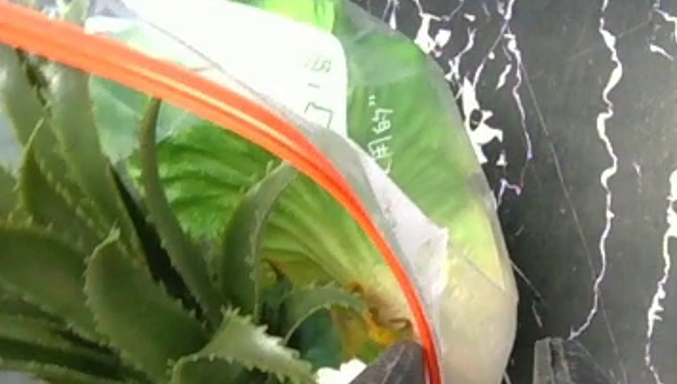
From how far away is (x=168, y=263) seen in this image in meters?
0.167

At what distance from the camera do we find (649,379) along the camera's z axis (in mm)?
322

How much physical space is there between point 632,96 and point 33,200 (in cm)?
25.4

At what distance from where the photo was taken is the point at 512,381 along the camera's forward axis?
35.4 cm

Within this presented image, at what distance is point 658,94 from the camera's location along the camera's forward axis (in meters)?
0.327

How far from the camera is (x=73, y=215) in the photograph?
6.13 inches

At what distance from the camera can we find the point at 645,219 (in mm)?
327

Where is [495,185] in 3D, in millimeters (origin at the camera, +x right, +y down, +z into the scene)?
(70, -3, 364)

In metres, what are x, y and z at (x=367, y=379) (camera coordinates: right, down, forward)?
(0.005, 0.028, 0.122)

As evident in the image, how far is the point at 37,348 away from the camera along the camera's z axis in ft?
0.526

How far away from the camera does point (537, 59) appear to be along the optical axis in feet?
1.171

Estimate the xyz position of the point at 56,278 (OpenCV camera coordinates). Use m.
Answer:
(-0.048, 0.016, 0.156)

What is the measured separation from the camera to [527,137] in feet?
1.172
